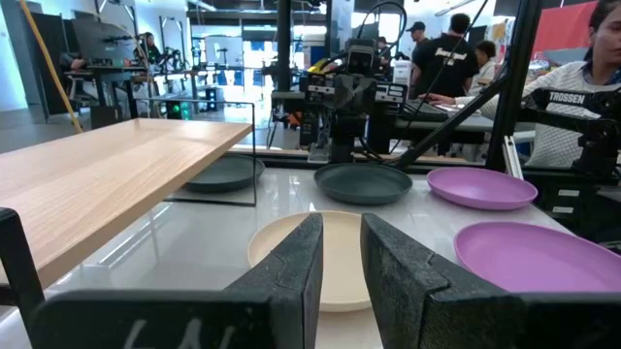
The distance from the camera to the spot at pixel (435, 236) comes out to 0.475 m.
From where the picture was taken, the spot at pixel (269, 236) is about 0.423 m away.
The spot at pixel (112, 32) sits 3.462 m from the camera.
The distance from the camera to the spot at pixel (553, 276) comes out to 0.373 m.
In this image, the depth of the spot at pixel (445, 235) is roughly 0.480 m.
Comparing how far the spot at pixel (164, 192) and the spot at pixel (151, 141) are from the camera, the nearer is the spot at pixel (164, 192).
